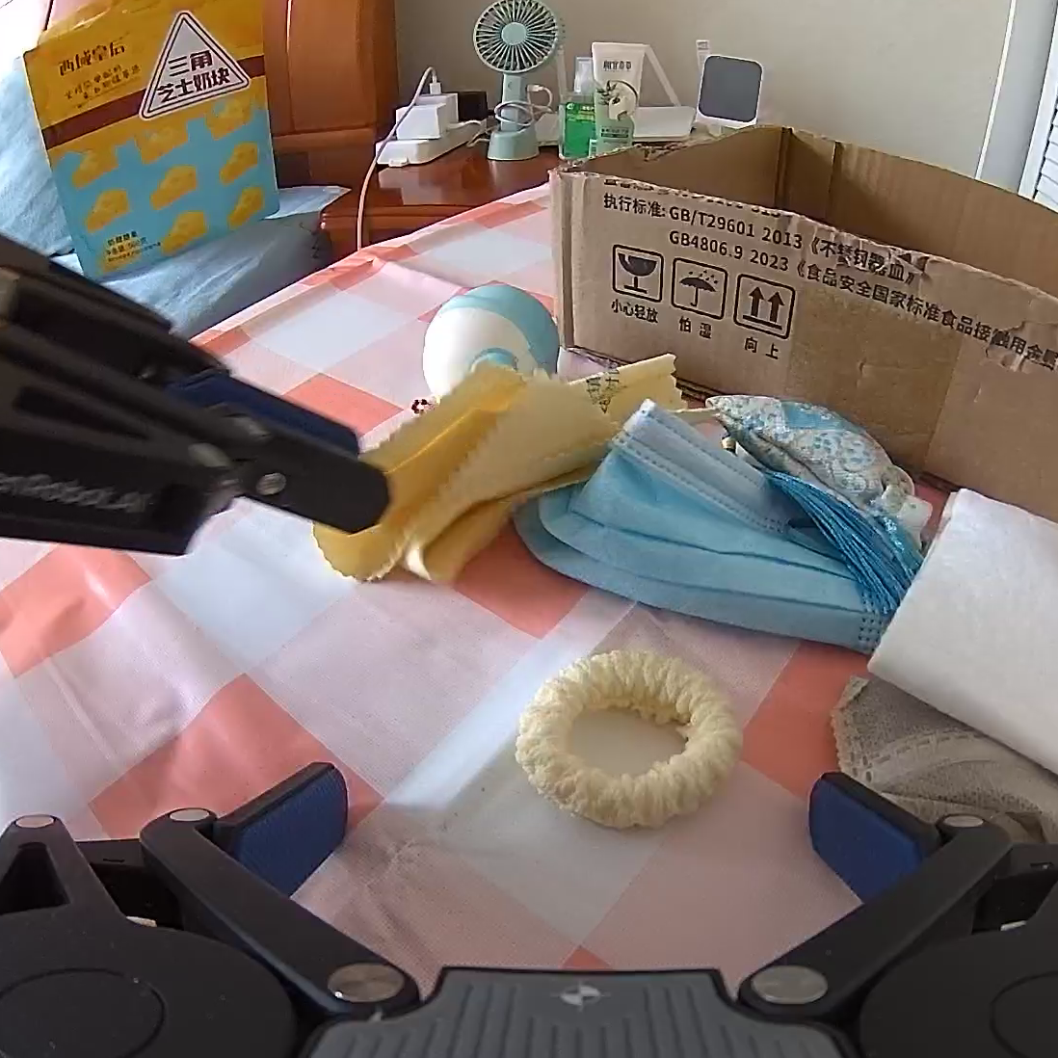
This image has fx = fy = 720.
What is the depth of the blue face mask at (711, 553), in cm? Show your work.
True size ~ 4.3 cm
Endpoints: (679, 611), (758, 469)
Apparent size = sqrt((758 - 679)**2 + (611 - 469)**2) = 162 px
Depth = focal length * true size / apparent size = 720 * 4.3 / 162 = 19.1 cm
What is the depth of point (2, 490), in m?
0.08
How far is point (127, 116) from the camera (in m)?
0.47
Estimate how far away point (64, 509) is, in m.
0.09
